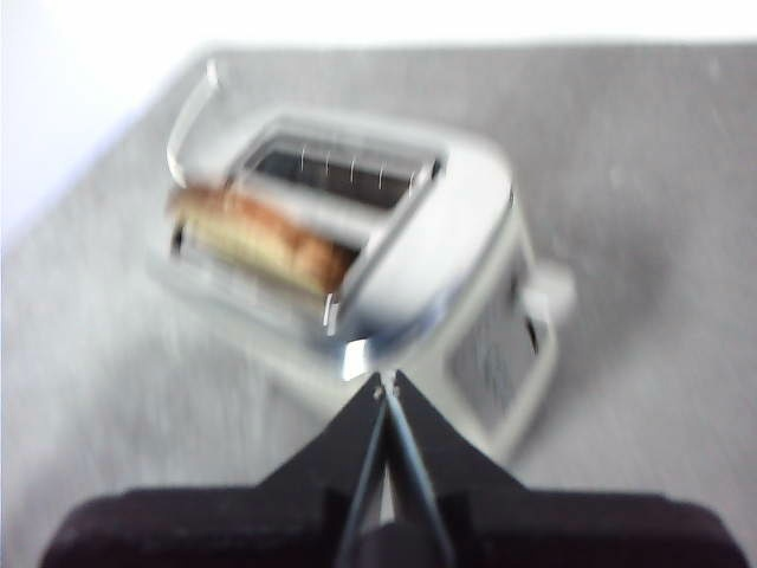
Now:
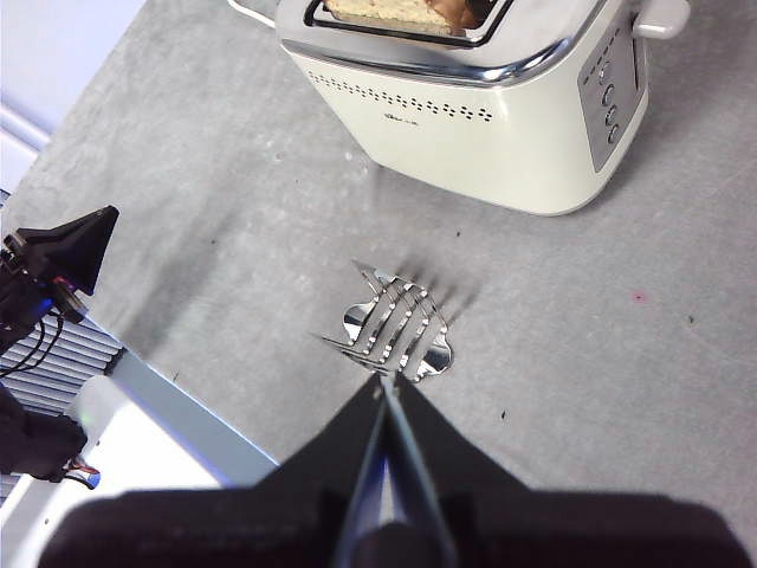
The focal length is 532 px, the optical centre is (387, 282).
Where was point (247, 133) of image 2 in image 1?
[156, 312]
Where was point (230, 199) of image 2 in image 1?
[119, 389]
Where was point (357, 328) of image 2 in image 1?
out of view
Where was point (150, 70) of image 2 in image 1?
[82, 229]
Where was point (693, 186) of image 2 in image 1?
[608, 454]
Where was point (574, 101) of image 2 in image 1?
[443, 382]
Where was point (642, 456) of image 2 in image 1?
out of view
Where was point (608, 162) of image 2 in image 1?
[507, 422]
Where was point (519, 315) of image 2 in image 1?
out of view
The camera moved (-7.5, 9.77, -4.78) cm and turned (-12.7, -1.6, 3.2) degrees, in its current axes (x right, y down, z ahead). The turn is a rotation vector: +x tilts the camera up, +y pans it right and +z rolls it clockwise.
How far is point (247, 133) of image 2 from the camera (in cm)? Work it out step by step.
Same point in image 1: (156, 312)
Lens distortion: small
With the camera's turn undone = (156, 312) rotated by (12.7, 1.6, -3.2) degrees = (170, 206)
Disparity in x = 170 − 247 = -77 px
Pixels from centre = 170 − 387 = -217 px
Depth = (focal length × move right − pixels from centre × move ahead) / disparity = (532 × (-7.5) − (-217) × (-4.78)) / (-77) = (-3990 − 1037.26) / (-77) = -5027.26 / (-77) = 65.3 cm
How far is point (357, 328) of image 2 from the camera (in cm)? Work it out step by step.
Same point in image 1: out of view, so can't triangulate
Depth by eye ≈ 48.5 cm
